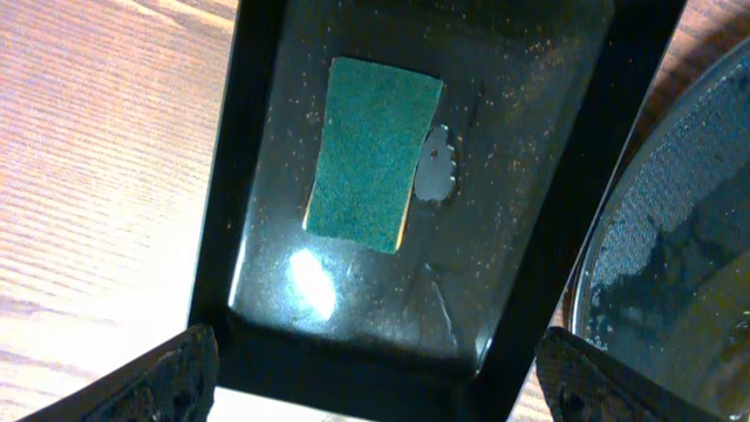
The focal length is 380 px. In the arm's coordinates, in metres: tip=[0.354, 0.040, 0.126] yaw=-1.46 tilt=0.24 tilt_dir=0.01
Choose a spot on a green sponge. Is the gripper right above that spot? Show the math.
Green sponge: pixel (374, 152)
Going straight down, the gripper lands at: (372, 231)
Error right in the image ≈ 0.001 m
Error up in the image ≈ 0.041 m
Image right, in the arm's axes = (cos(yaw), sin(yaw)) = (cos(-1.46), sin(-1.46)) = (0.111, -0.994)
Image up, in the arm's axes = (-sin(yaw), cos(yaw)) = (0.994, 0.111)
Move = error right × image right + error up × image up = 0.001 × (0.111, -0.994) + 0.041 × (0.994, 0.111) = (0.041, 0.004) m
Target = tip + move = (0.354, 0.040) + (0.041, 0.004) = (0.395, 0.044) m
Distance to move = √(0.041² + 0.004²) = 0.041 m
Lined up (within 0.02 m)? 0.041 ≥ 0.02, so no
